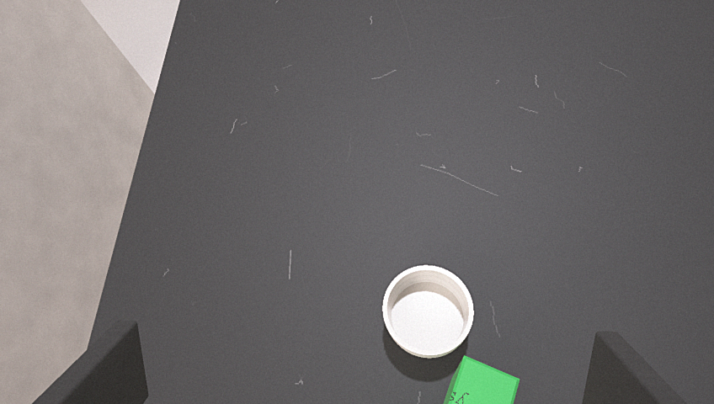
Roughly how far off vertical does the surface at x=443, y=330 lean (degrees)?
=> about 90 deg
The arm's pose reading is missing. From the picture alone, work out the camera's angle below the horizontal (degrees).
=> about 61 deg
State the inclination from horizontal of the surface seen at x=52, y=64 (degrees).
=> about 90 deg
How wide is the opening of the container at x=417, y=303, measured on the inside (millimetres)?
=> about 35 mm
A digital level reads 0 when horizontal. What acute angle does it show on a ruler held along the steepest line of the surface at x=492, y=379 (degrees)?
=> about 0 deg
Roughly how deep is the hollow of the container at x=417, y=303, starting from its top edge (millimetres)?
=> about 15 mm
